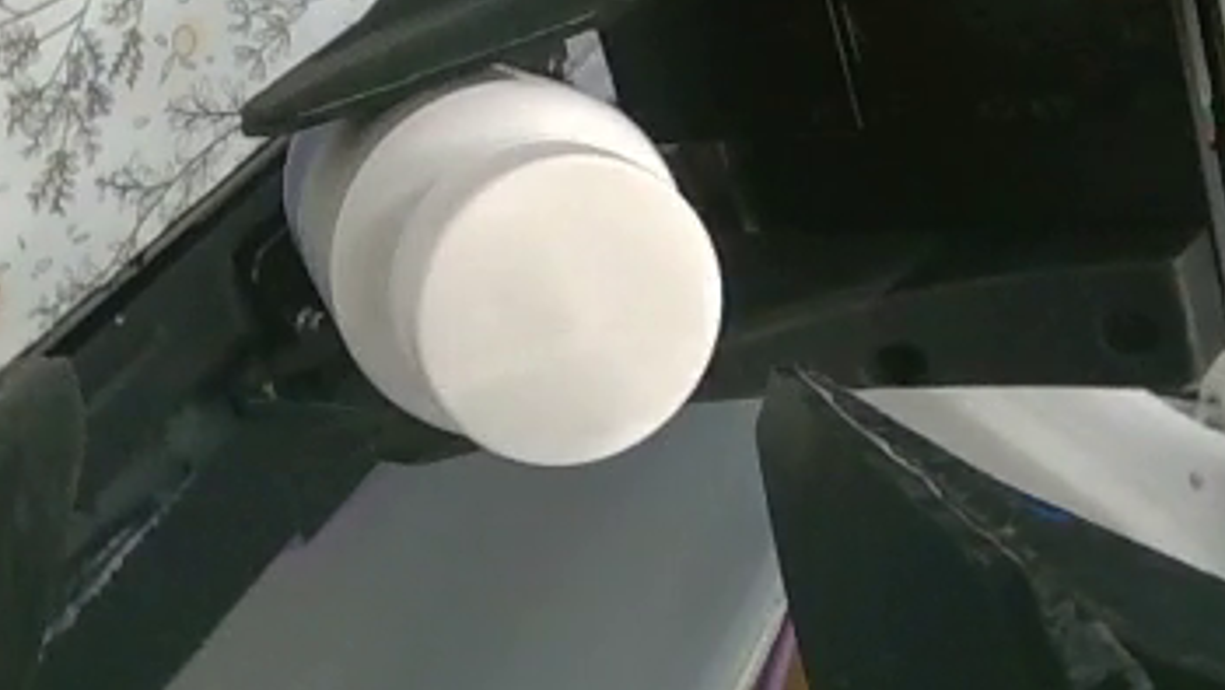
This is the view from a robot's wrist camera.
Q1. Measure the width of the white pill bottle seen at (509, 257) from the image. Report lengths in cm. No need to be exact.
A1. Approximately 5 cm

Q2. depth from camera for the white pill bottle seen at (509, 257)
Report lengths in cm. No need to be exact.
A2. Approximately 16 cm

